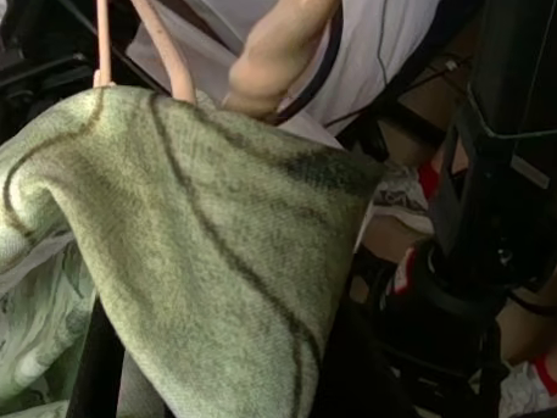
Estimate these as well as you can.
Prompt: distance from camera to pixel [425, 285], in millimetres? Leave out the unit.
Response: 619

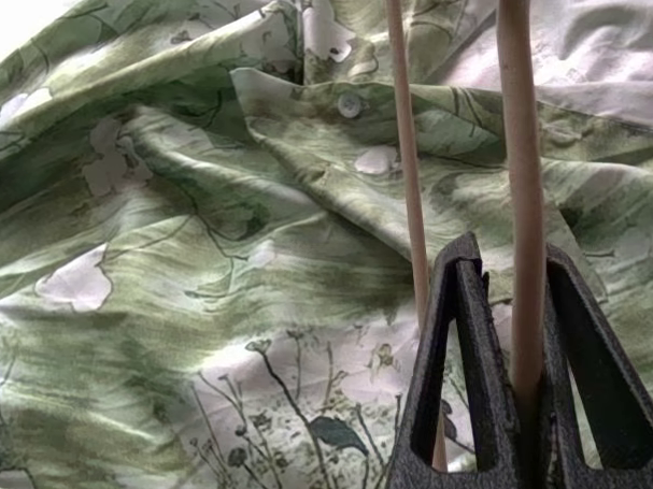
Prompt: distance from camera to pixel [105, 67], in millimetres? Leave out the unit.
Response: 430

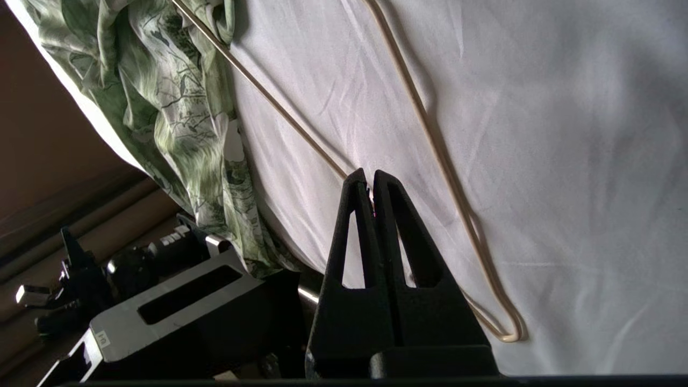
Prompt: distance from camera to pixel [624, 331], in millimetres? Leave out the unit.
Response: 150

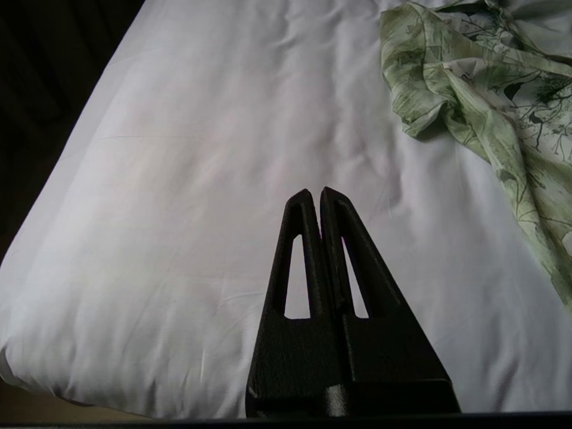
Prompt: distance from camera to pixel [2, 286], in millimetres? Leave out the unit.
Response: 296

